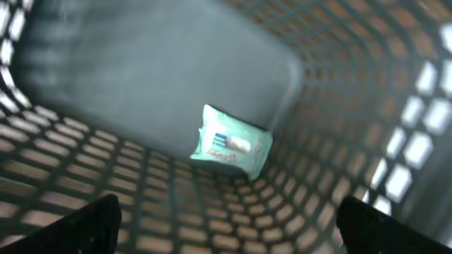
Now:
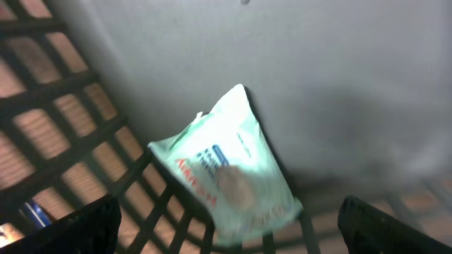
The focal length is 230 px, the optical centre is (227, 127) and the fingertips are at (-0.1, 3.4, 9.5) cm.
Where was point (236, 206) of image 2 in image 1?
[244, 152]
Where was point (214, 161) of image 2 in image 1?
[221, 140]
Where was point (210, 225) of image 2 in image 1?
[243, 176]
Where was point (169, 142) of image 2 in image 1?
[198, 149]
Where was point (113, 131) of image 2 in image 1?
[173, 169]
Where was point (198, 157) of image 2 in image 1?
[213, 144]
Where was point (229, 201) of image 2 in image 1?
[239, 151]
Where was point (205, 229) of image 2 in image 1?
[243, 180]
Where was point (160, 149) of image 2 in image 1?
[197, 155]
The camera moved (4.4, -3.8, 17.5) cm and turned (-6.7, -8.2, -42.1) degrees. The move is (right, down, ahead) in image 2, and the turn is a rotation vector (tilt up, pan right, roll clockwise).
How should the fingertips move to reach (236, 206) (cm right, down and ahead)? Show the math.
In image 1: (244, 152)
Lens distortion: small
Corrected for the turn = (244, 152) rotated by (6.7, 8.2, 42.1) degrees = (262, 144)
Parallax in y = 144 - 206 = -62 px
Pixels from centre = 144 - 127 = 17 px
Depth = (focal length × move down - pixels from centre × move ahead) / parallax = (230 × (-3.8) - 17 × 17.5) / (-62) = (-874 - 297.5) / (-62) = -1171.5 / (-62) = 18.9 cm
Right of the camera = (x - centre x) × depth / focal length = (236 - 227) × 18.9 / 230 = 0.7 cm
Down from the camera = (y - centre y) × depth / focal length = (206 - 127) × 18.9 / 230 = 6.5 cm
Offset = (right, down, depth) - fingertips = (0.7, 6.5, 18.9) - (-0.1, 3.4, 9.5) = (0.8, 3.1, 9.4) cm
Between the fingers? no
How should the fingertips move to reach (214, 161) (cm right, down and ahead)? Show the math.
In image 1: (221, 140)
Lens distortion: small
Corrected for the turn = (221, 140) rotated by (6.7, 8.2, 42.1) degrees = (253, 120)
Parallax in y = 120 - 161 = -41 px
Pixels from centre = 120 - 127 = -7 px
Depth = (focal length × move down - pixels from centre × move ahead) / parallax = (230 × (-3.8) - (-7) × 17.5) / (-41) = (-874 - (-122.5)) / (-41) = -751.5 / (-41) = 18.3 cm
Right of the camera = (x - centre x) × depth / focal length = (214 - 227) × 18.3 / 230 = -1.0 cm
Down from the camera = (y - centre y) × depth / focal length = (161 - 127) × 18.3 / 230 = 2.7 cm
Offset = (right, down, depth) - fingertips = (-1.0, 2.7, 18.3) - (-0.1, 3.4, 9.5) = (-0.9, -0.7, 8.8) cm
Between the fingers? no
